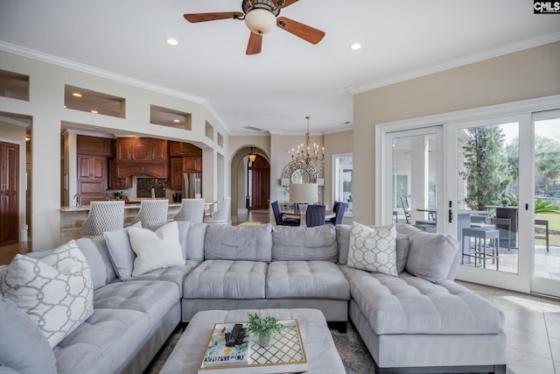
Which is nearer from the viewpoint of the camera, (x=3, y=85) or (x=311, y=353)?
(x=311, y=353)

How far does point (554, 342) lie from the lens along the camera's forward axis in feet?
7.16

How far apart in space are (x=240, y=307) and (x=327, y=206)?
232 inches

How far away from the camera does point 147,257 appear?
250 centimetres

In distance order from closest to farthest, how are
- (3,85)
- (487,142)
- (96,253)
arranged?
(96,253) → (487,142) → (3,85)

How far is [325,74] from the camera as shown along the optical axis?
406 centimetres

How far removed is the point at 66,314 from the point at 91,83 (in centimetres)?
376

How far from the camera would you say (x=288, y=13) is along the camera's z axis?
267 centimetres

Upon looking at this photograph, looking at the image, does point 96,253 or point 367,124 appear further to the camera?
point 367,124

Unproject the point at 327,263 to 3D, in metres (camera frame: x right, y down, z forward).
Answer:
(0.50, 0.80, 2.80)

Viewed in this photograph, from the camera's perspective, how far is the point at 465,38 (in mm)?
3068

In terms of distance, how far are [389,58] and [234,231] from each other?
300cm

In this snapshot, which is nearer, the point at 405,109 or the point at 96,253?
the point at 96,253

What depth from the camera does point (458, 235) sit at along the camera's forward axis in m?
3.68

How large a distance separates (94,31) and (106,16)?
1.45ft

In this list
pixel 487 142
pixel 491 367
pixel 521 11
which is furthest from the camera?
pixel 487 142

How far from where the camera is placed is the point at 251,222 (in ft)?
28.4

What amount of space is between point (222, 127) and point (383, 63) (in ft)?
15.5

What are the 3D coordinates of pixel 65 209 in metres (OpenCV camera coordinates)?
(-3.07, 0.33, 3.81)

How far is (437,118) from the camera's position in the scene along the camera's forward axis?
148 inches

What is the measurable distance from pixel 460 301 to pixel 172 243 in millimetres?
2473

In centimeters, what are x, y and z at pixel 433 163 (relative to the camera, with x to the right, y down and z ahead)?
(225, -35, 391)

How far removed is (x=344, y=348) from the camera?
210 centimetres
